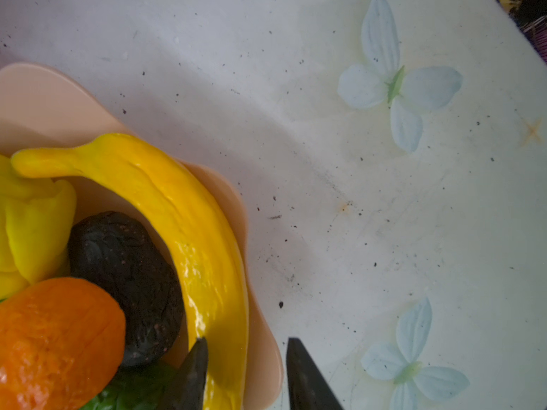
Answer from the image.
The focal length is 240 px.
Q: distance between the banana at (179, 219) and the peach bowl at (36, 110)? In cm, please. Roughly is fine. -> 9 cm
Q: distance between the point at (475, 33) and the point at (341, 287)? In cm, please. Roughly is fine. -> 24 cm
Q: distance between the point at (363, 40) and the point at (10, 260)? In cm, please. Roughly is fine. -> 26 cm
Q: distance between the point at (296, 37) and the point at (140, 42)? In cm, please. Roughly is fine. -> 12 cm
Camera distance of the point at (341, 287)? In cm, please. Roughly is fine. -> 21 cm
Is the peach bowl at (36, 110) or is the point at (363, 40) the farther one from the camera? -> the point at (363, 40)
